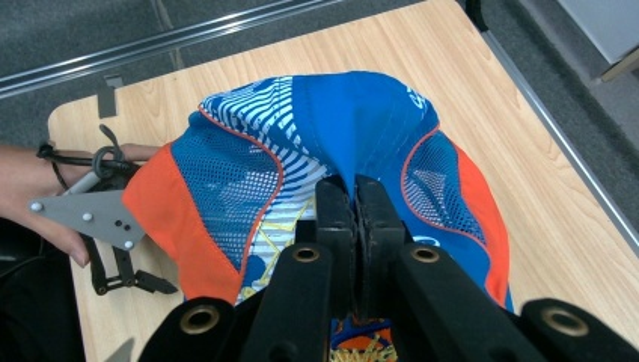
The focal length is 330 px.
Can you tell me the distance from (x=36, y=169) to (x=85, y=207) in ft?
0.303

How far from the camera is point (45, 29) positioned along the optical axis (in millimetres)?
1165

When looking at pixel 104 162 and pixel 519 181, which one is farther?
pixel 519 181

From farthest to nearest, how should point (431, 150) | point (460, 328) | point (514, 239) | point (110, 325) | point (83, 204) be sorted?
point (514, 239) → point (110, 325) → point (83, 204) → point (431, 150) → point (460, 328)

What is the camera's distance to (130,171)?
26.5 centimetres

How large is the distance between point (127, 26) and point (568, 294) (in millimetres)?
1458

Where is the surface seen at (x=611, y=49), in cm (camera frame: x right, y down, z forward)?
(103.1, -46.4, 115.1)

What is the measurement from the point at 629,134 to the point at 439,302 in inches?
60.83

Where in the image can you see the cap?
[332,151]

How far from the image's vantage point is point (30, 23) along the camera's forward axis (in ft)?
3.838

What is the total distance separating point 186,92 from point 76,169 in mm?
188

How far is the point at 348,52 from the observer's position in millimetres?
464

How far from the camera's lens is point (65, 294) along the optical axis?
405 millimetres

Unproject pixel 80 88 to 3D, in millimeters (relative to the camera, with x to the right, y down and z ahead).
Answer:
(-818, -317, 1115)

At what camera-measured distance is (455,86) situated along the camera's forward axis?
1.487 feet

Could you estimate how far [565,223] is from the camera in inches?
15.46

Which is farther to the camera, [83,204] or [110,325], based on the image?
[110,325]

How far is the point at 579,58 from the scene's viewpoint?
1242 millimetres
